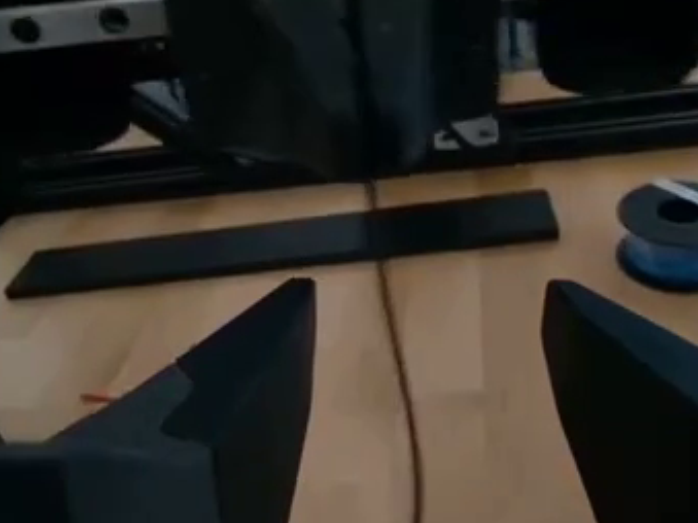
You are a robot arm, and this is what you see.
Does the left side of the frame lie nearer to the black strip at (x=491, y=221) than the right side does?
no
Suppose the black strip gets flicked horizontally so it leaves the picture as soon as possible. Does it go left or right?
right
